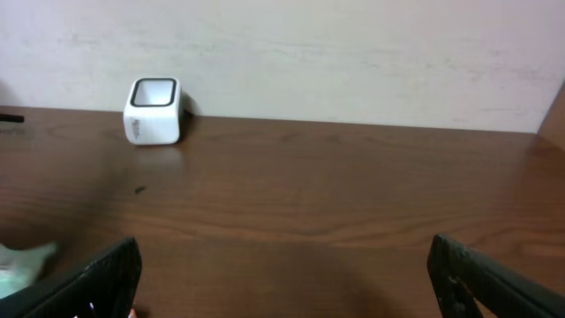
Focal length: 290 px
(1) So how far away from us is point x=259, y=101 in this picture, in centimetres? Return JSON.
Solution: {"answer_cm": 58.0}
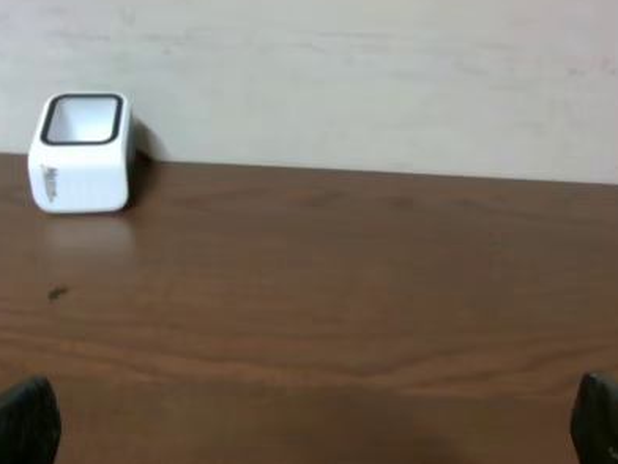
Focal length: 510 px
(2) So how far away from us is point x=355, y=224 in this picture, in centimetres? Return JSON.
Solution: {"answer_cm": 49.9}
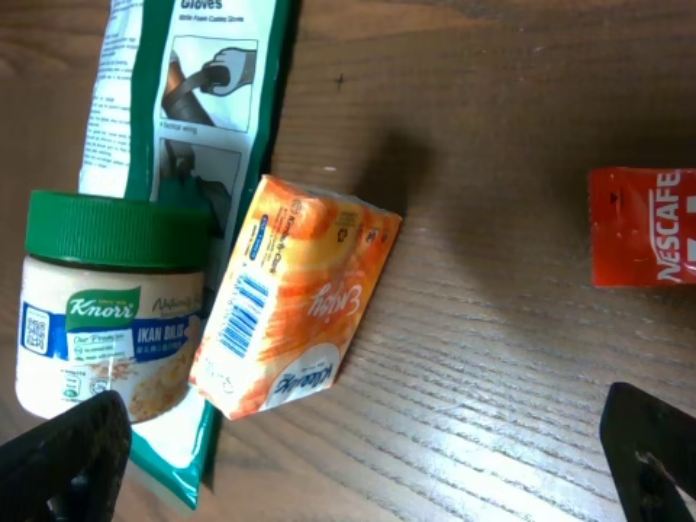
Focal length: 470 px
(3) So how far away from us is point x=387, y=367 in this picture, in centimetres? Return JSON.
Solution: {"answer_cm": 17.5}
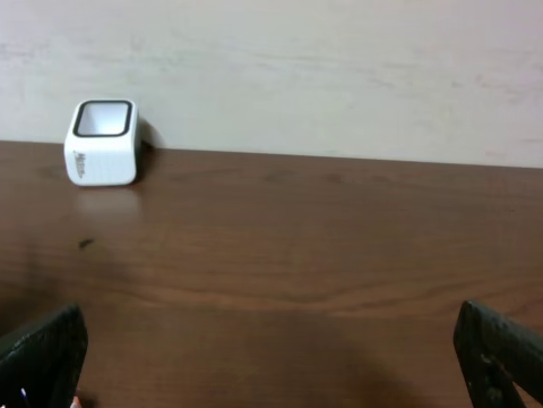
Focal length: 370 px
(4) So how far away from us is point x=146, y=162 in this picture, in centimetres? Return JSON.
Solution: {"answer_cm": 55.6}
